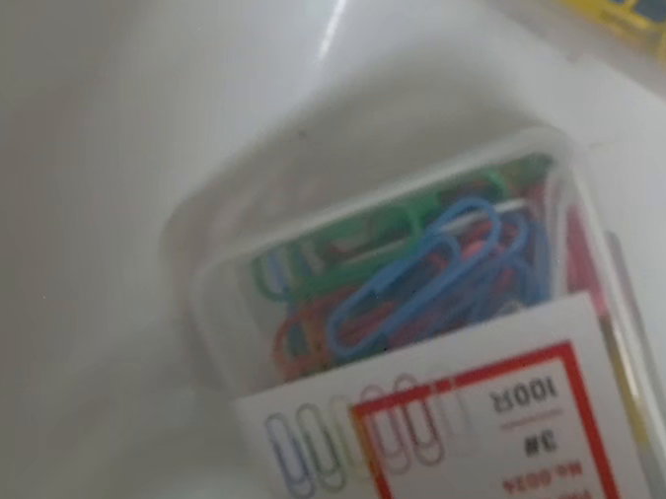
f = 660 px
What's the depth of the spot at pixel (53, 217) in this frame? 12.6 centimeters.
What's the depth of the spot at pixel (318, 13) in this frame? 9.5 centimeters.
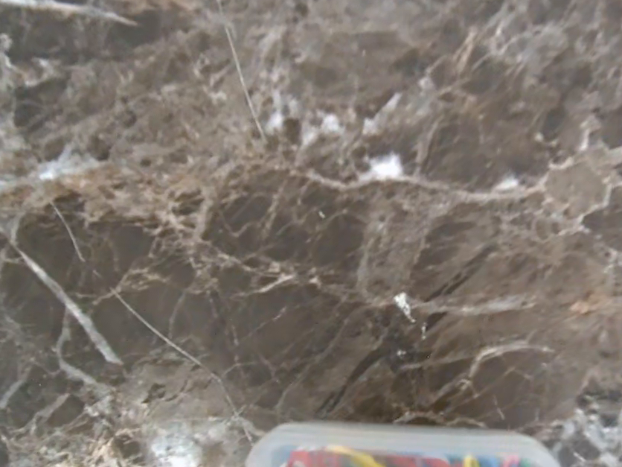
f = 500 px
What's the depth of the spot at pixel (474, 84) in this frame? 13.0 centimeters.
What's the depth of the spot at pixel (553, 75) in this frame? 12.5 centimeters.
